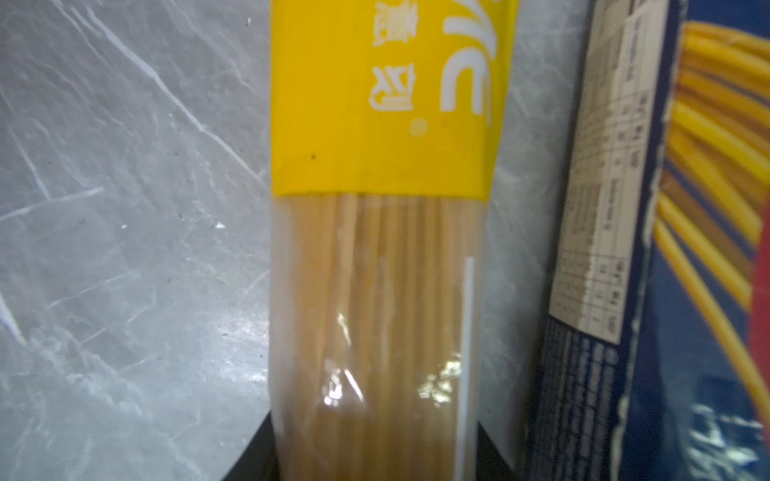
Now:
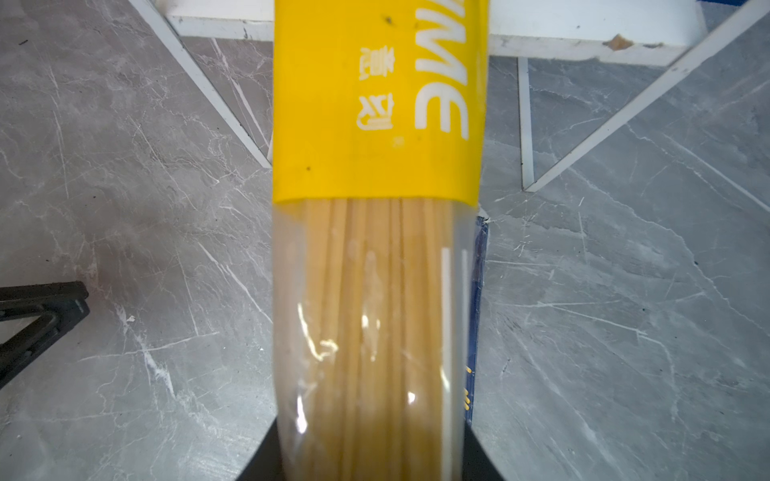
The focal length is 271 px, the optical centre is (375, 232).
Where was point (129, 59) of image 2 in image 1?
out of view
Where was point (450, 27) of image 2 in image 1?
out of view
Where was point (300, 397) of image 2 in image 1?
moved
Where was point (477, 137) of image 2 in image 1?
moved
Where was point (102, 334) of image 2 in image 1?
out of view
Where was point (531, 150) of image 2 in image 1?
out of view
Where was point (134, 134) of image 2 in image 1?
out of view
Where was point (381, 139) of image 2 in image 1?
moved
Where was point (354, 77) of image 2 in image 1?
moved
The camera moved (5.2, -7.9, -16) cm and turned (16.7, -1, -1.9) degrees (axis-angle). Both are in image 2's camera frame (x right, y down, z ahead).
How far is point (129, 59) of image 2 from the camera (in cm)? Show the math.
Same point in image 1: out of view, so can't triangulate
Depth ≈ 34.8 cm
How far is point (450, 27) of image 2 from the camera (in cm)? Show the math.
Same point in image 1: out of view, so can't triangulate
Depth ≈ 7.4 cm
